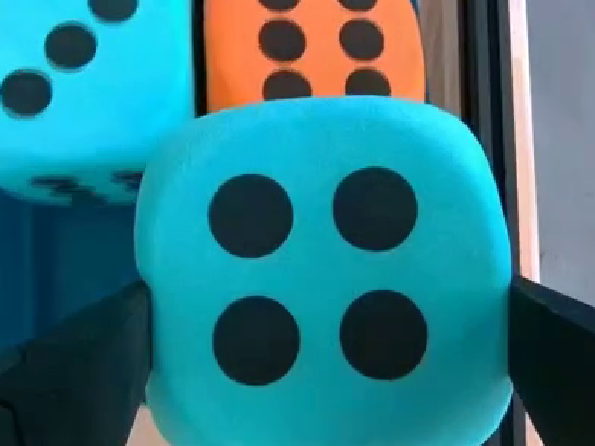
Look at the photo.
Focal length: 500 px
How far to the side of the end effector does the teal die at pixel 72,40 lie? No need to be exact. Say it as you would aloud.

Left: eight centimetres.

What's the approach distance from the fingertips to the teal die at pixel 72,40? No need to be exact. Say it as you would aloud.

Eight centimetres.

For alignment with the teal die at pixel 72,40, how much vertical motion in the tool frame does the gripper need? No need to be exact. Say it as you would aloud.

Up: five centimetres.

